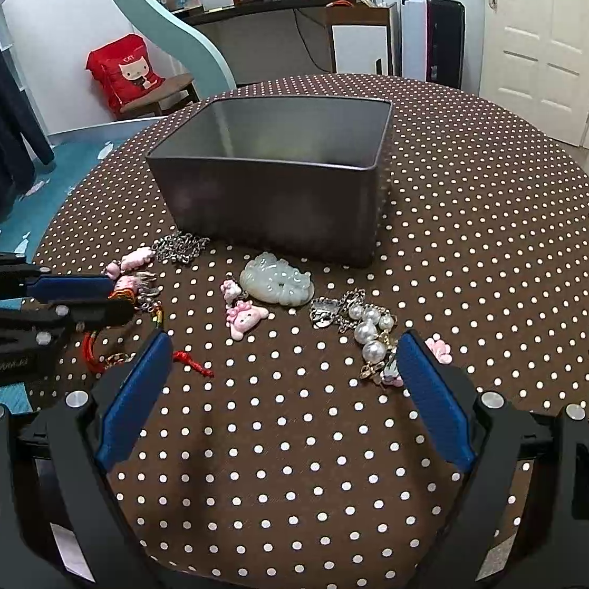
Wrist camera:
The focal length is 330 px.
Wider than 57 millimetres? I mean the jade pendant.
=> nope
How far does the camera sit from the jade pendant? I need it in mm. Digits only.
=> 184
